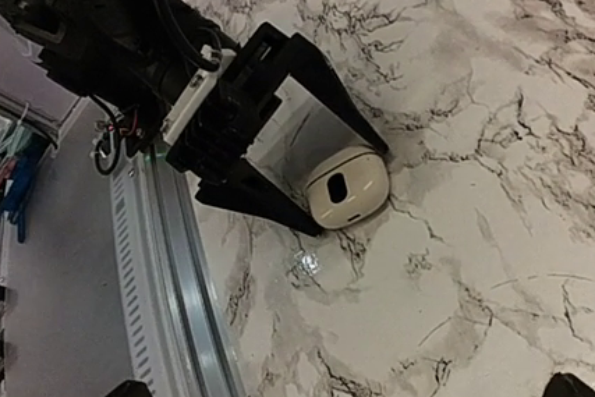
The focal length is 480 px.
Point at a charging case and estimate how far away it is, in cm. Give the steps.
Position in the image: (347, 190)
Edges: (310, 205), (385, 168)
Size in the image = sqrt((385 - 310)**2 + (205 - 168)**2) = 84 px
Real size ~ 5.1 cm
Distance from the camera = focal length * real size / size in the image = 480 * 5.1 / 84 = 29.1 cm
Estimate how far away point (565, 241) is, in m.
0.216
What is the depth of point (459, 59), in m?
0.298
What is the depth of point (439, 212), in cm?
26.3
